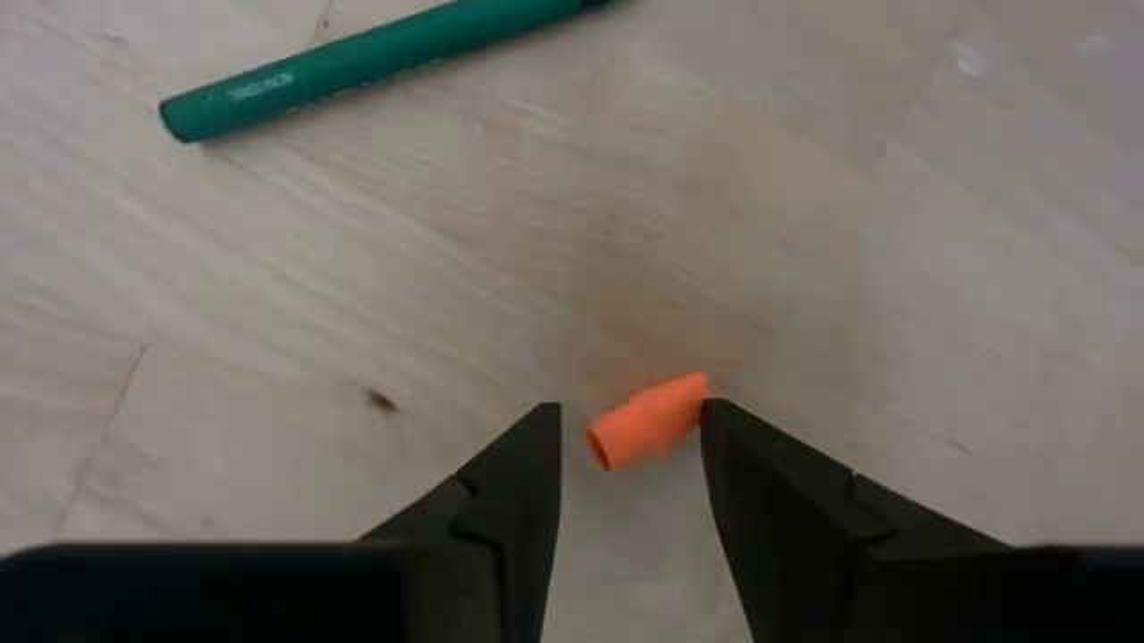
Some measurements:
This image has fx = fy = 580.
[INFO] depth at the green pencil: 3.9 in.
[INFO] depth at the eraser: 4.2 in.
[INFO] true length of the eraser: 0.9 in.
[INFO] width of the eraser: 0.5 in.
